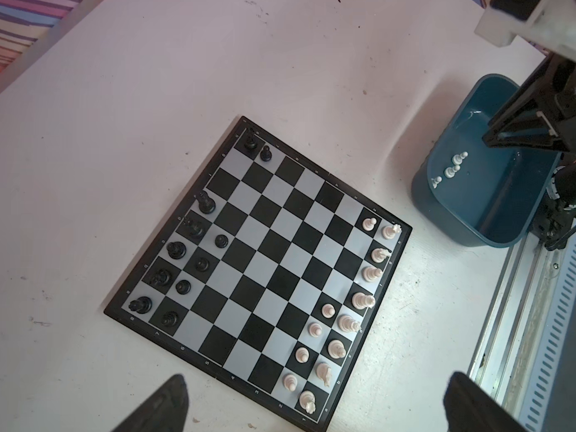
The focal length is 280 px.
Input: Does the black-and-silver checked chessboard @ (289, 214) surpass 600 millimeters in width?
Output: No
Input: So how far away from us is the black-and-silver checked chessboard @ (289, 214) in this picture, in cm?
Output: Around 37.1 centimeters
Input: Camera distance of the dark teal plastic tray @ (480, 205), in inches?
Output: Around 17.7 inches
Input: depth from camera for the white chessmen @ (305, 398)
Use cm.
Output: Around 32.4 centimeters
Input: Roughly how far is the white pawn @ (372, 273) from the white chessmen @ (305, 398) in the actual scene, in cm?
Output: Around 16.0 centimeters
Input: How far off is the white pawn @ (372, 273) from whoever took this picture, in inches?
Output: Around 14.3 inches
